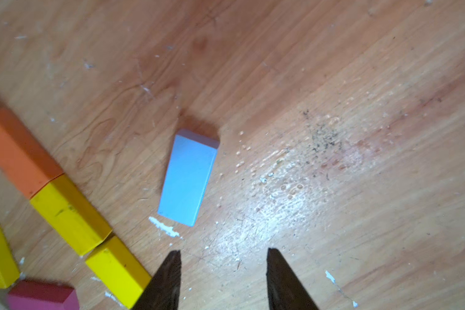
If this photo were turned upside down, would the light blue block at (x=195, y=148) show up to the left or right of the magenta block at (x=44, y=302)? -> left
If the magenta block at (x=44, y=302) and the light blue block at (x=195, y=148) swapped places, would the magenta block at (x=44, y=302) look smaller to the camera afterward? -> no
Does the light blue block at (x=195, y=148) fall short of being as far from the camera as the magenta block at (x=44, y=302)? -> yes
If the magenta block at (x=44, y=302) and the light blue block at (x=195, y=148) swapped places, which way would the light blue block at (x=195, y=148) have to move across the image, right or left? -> left
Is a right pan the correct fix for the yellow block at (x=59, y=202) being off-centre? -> no
